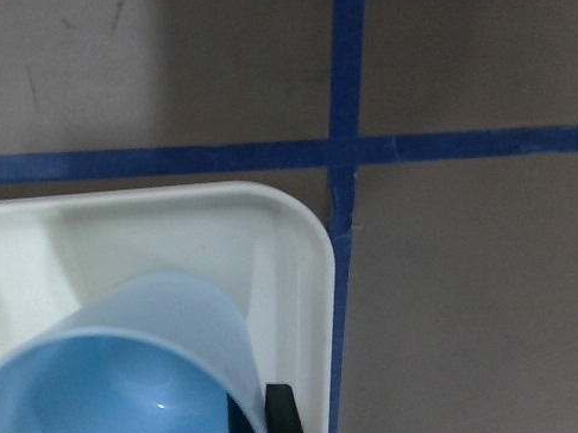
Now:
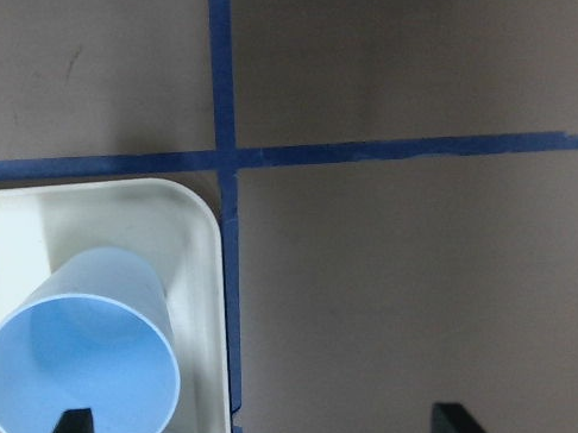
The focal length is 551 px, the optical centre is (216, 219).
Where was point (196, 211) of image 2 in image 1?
[299, 225]
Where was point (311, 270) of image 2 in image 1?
[441, 301]
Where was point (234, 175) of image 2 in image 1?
[353, 174]
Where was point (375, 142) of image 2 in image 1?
[554, 127]
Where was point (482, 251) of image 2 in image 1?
out of view
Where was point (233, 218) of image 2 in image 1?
[346, 233]
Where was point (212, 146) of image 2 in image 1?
[324, 134]
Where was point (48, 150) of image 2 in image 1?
[82, 139]
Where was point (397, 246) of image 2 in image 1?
[560, 269]
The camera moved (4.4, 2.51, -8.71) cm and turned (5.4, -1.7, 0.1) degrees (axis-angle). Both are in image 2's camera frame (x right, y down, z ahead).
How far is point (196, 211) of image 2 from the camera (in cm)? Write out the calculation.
In image 1: (299, 225)
Lens distortion: small
Without the rotation = (299, 225) rotated by (-5.4, 1.7, -0.1) degrees = (316, 277)
Shift in x = 316 − 196 = 120 px
Pixels from centre = 316 − 216 = 100 px
Depth = (focal length × move right − pixels from centre × move ahead) / shift = (551 × 4.4 − 100 × (-8.71)) / 120 = (2424.4 − (-871)) / 120 = 3295.4 / 120 = 27.5 cm
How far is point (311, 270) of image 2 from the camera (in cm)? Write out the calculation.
In image 1: (441, 301)
Lens distortion: small
Without the rotation = (441, 301) rotated by (-5.4, 1.7, -0.1) degrees = (465, 356)
Shift in x = 465 − 311 = 154 px
Pixels from centre = 465 − 216 = 249 px
Depth = (focal length × move right − pixels from centre × move ahead) / shift = (551 × 4.4 − 249 × (-8.71)) / 154 = (2424.4 − (-2168.79)) / 154 = 4593.19 / 154 = 29.8 cm
